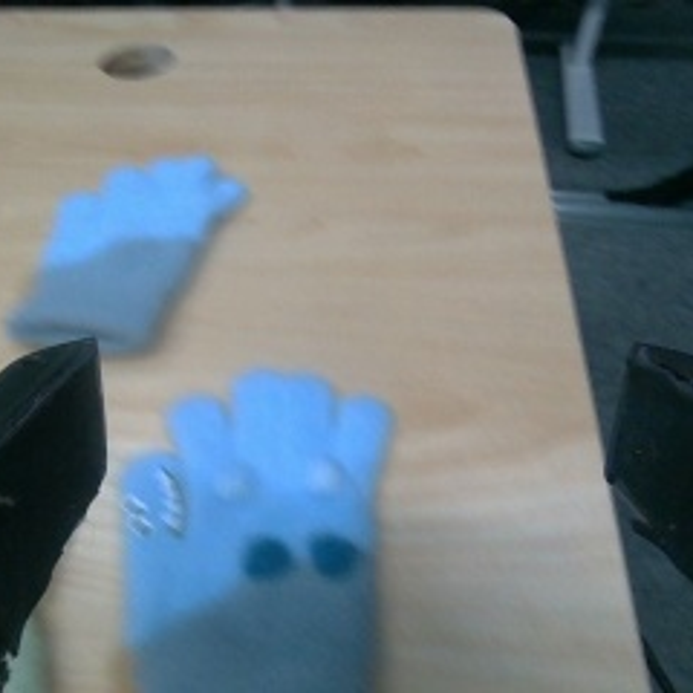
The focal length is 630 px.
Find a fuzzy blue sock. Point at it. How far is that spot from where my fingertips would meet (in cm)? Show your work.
Where the fingertips would meet: pixel (343, 382), depth ≈ 11.2 cm
Fuzzy blue sock: pixel (249, 509), depth ≈ 19.1 cm
Forward = object depth - fingertip depth = 19.1 - 11.2 = 7.9 cm
Right of the fingertips ≈ -2.2 cm
Down from the fingertips ≈ 4.3 cm
Total distance = √(forward² + right² + down²) = √(7.9² + (-2.2)² + 4.3²) = 9.3 cm
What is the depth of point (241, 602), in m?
0.171
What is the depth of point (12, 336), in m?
0.244
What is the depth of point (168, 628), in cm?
16.9
